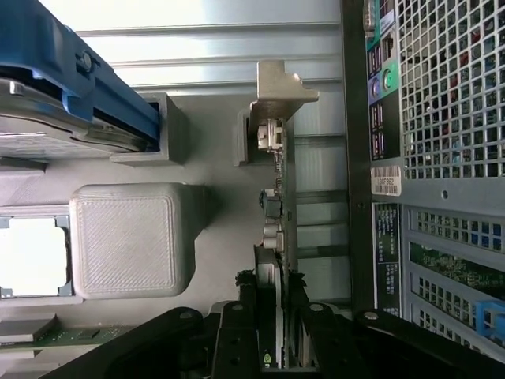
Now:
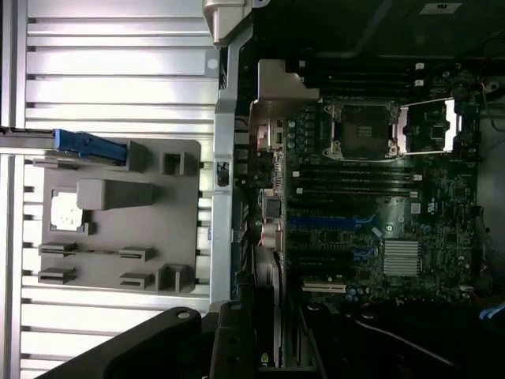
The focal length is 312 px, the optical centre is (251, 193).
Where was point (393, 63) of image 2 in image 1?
out of view
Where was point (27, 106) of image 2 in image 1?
out of view
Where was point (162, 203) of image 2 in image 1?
[229, 222]
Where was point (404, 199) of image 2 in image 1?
out of view
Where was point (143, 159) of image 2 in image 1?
[183, 140]
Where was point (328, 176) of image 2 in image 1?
out of view
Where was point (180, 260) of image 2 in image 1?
hidden
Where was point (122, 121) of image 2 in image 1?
[132, 67]
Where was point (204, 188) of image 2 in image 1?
[306, 186]
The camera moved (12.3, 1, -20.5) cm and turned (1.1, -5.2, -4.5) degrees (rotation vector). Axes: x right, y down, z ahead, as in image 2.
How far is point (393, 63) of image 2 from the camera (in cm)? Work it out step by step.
Match in image 1: out of view, so can't triangulate
Depth: about 38.8 cm
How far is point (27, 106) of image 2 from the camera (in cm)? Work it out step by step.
Match in image 1: out of view, so can't triangulate
Depth: about 44.0 cm
